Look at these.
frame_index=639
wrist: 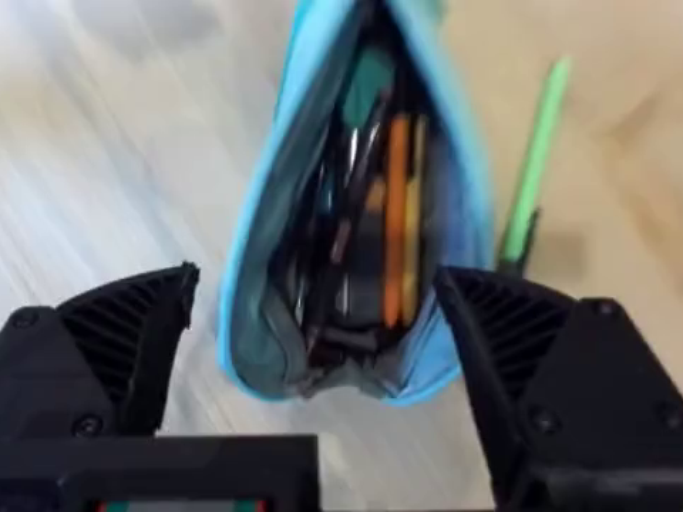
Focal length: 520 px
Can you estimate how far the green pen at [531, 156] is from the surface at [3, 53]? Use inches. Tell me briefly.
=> About 13.2 inches apart.
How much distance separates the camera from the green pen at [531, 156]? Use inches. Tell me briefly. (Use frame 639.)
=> Maybe 12.1 inches.
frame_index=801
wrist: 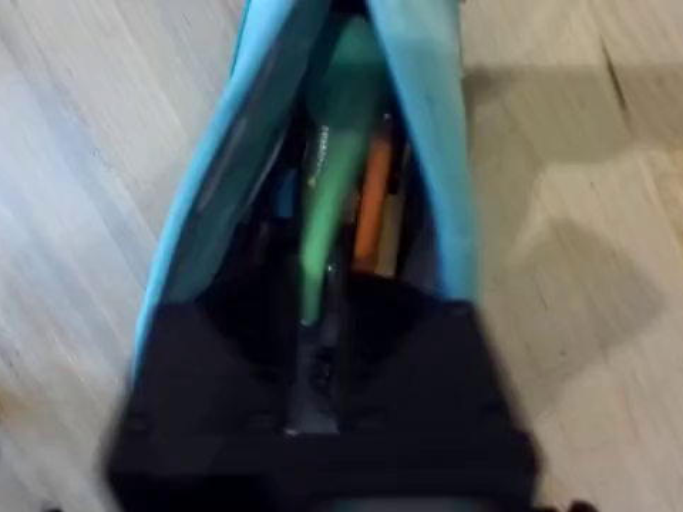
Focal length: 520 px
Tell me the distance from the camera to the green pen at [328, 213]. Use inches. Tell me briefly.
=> About 8.0 inches from the camera.
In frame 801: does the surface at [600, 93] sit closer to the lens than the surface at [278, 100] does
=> Nope.
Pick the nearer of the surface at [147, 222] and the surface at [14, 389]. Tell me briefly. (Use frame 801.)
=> The surface at [147, 222] is nearer.
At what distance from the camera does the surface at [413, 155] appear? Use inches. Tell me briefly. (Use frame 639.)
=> Approximately 11.2 inches.
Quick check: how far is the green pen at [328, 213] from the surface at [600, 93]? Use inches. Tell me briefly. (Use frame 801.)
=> That's roughly 5.1 inches.
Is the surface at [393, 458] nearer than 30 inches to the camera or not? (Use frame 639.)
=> Yep.
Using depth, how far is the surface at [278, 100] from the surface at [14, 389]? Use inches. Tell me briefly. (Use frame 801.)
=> About 10.4 inches apart.
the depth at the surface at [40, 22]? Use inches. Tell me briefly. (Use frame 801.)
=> About 9.8 inches.
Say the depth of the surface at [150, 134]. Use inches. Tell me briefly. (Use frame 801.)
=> Roughly 10.2 inches from the viewpoint.
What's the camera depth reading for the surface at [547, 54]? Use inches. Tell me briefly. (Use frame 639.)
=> Close to 12.1 inches.
